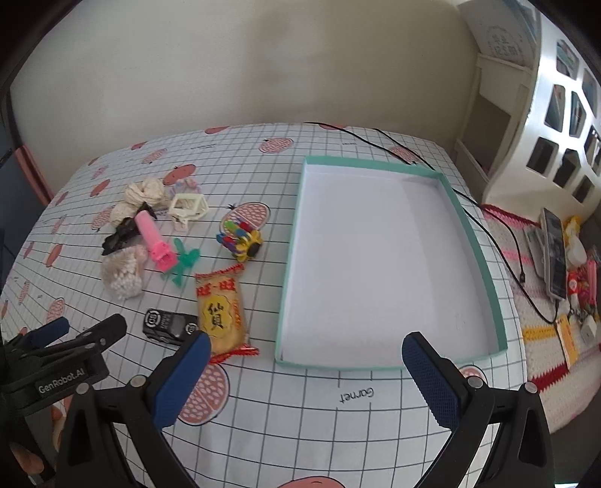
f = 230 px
Guess how far point (254, 84) is from the lens.
1. 0.254 m
2. 0.460 m
Answer: 2
Guess how far point (425, 292) is from the lens.
1. 0.121 m
2. 0.229 m
3. 0.434 m
Answer: 2
Guess how far point (474, 252) is from the lens.
1. 0.242 m
2. 0.154 m
Answer: 1
Guess how far point (262, 274) is from the lens.
1. 0.140 m
2. 0.249 m
3. 0.445 m
Answer: 2
Guess how far point (291, 414) is from the lens.
1. 0.169 m
2. 0.094 m
3. 0.302 m
Answer: 1
Guess how far point (106, 259) is from the lens.
1. 0.750 m
2. 0.232 m
3. 0.417 m
Answer: 2
How much is the distance from point (262, 274) to point (468, 363)?
1. 0.246 m
2. 0.125 m
Answer: 1
depth from camera for point (468, 363)
1. 0.287 m
2. 0.181 m
Answer: 2
